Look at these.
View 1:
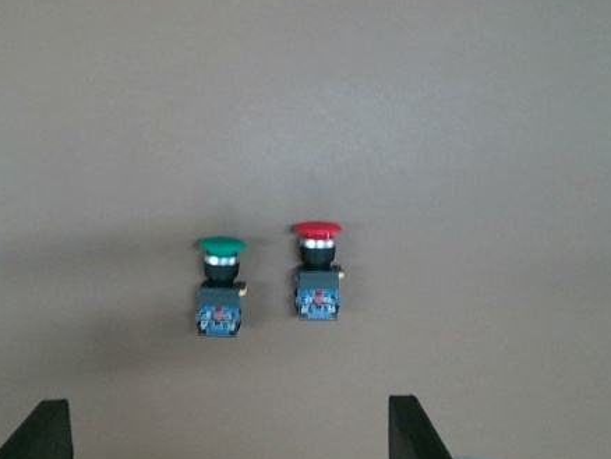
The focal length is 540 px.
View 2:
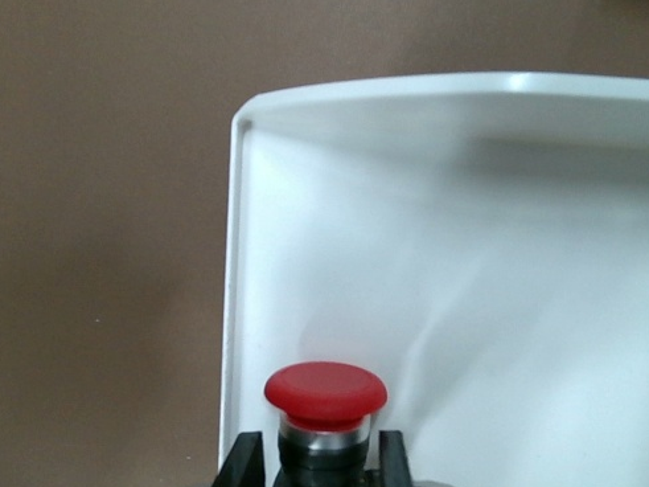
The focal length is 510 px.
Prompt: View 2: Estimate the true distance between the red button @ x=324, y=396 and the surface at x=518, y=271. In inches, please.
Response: 3.2 in

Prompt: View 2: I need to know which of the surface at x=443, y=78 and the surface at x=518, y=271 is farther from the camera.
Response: the surface at x=518, y=271

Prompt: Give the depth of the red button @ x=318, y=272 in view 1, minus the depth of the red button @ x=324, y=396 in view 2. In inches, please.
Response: 11.8 in

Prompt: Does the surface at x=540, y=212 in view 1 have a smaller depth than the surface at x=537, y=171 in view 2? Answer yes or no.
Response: no

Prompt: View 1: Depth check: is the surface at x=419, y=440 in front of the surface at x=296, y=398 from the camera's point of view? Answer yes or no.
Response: yes

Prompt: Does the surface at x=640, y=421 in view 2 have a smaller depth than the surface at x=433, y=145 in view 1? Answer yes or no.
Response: yes

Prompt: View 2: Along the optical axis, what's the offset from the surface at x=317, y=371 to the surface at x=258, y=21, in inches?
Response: 6.4 in

